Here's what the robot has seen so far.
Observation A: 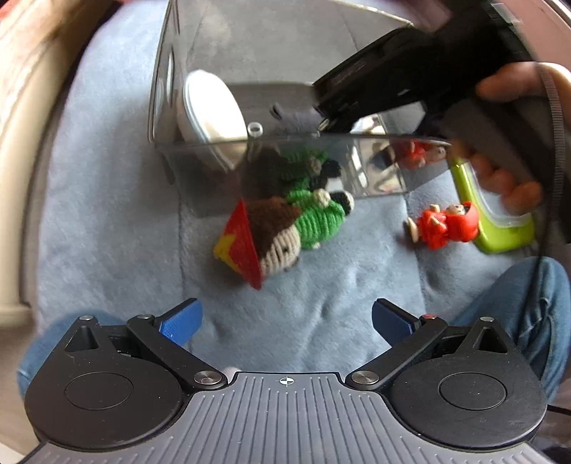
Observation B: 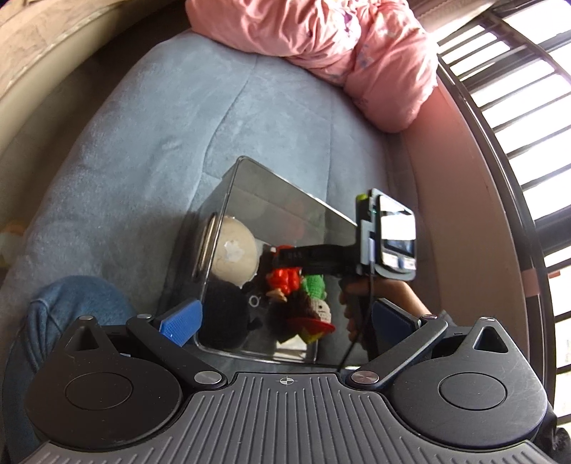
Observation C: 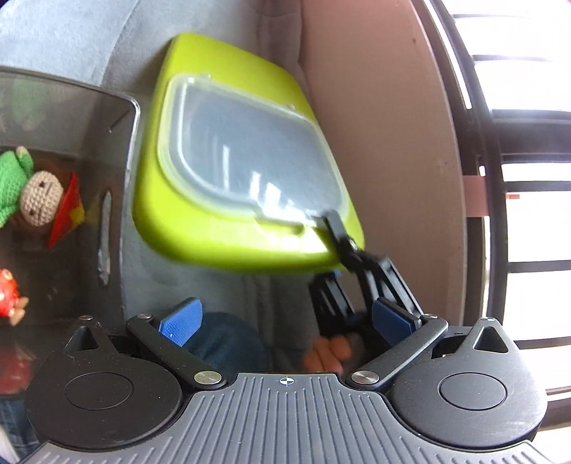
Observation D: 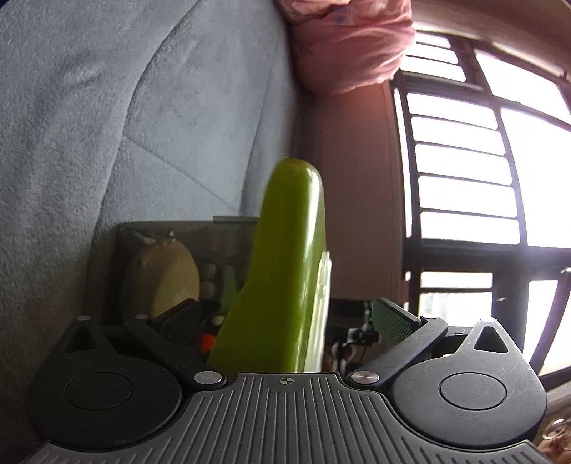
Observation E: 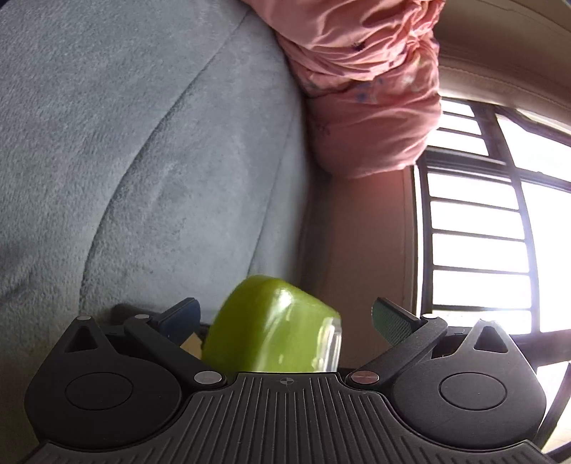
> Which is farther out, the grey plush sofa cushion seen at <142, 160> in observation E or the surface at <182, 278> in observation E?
The surface at <182, 278> in observation E.
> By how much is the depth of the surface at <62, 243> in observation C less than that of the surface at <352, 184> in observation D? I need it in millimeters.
570 millimetres.
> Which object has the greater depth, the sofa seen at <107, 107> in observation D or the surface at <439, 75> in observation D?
The surface at <439, 75> in observation D.
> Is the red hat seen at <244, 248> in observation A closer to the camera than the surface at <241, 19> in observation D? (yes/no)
Yes.
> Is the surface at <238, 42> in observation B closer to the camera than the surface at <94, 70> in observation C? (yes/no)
No.
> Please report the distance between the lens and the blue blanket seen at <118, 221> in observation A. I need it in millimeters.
Around 228 millimetres.
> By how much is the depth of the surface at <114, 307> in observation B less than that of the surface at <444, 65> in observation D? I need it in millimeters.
680 millimetres.
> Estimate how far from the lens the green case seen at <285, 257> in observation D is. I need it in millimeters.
Around 80 millimetres.
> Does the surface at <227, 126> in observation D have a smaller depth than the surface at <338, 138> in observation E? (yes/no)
Yes.
